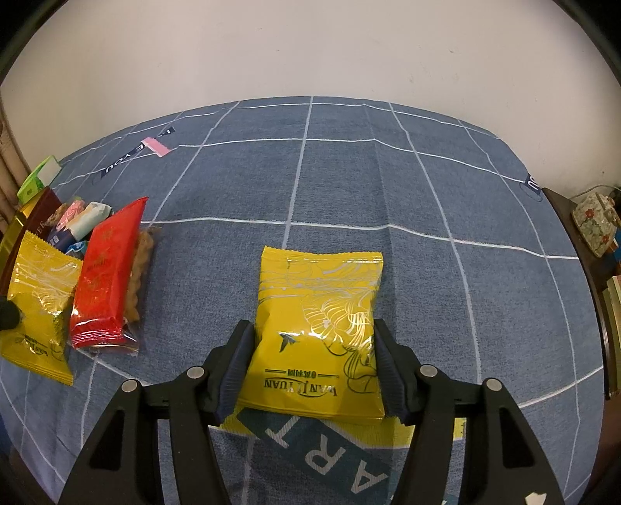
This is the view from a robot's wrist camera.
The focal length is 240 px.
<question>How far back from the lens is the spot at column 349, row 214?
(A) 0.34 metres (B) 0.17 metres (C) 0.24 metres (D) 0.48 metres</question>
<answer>(B)</answer>
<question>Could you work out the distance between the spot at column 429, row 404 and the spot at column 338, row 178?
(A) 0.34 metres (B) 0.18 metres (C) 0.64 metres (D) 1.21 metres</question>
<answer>(B)</answer>
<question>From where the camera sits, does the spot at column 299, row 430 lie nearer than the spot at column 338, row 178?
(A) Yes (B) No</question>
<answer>(A)</answer>
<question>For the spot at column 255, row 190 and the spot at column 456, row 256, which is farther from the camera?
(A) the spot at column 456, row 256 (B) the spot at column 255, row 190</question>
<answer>(B)</answer>
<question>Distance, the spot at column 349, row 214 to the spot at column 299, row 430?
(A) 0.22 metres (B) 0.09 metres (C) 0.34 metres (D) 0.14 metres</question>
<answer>(D)</answer>
